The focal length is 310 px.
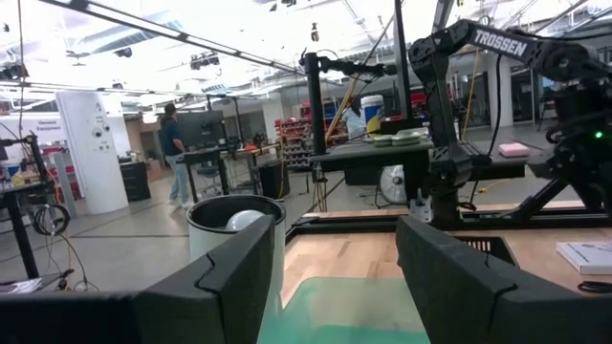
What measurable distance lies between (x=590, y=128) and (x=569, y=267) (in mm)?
200

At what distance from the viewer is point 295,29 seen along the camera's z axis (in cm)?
439.9

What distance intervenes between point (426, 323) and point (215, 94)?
17.080 feet

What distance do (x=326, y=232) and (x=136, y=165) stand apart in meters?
4.821

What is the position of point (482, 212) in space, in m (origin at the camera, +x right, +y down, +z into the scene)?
(0.376, 0.082, 0.666)

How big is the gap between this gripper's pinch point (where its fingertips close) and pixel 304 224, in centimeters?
68.6

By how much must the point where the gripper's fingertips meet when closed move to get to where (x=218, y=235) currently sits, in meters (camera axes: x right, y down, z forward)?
(-0.099, 0.040, 0.194)

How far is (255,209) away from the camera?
0.373 meters

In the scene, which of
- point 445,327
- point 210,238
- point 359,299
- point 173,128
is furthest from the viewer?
point 173,128

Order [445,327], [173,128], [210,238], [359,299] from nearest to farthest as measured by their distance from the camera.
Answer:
[445,327], [210,238], [359,299], [173,128]

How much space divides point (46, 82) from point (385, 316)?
209.17 inches

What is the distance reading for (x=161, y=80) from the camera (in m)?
4.732

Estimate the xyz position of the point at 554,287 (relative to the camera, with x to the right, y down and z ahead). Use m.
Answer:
(0.048, 0.022, 0.060)

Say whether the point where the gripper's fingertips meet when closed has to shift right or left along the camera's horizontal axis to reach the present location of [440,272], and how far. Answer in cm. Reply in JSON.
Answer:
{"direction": "right", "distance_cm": 2.3}

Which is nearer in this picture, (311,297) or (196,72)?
(311,297)

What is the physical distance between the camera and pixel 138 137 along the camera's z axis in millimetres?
5028

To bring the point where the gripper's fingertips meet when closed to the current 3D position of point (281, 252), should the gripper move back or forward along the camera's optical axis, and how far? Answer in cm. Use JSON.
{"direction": "forward", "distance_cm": 24.3}

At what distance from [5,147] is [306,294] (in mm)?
3252

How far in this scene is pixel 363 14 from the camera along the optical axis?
4.311 m

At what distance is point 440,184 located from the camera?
0.647 meters

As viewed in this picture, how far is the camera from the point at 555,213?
61.9 cm

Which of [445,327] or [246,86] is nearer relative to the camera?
[445,327]

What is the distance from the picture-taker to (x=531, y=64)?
48.4 centimetres

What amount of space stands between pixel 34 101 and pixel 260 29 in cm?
311.8

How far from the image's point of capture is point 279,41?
14.691 feet

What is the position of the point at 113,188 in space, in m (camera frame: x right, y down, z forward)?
(-2.750, 0.195, 4.323)
